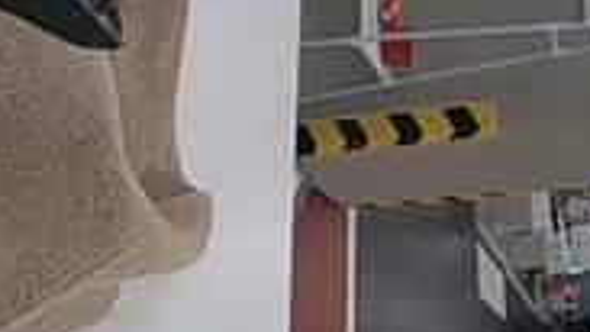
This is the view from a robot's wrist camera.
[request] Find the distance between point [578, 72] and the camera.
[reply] Around 212 cm.
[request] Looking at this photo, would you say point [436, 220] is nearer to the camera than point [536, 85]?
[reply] Nope.
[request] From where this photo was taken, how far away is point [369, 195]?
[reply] Around 293 cm.
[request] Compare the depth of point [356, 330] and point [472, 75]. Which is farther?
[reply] Point [356, 330].
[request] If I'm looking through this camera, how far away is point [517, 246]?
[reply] Around 815 cm.
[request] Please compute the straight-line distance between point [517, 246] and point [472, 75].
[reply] Around 638 cm.
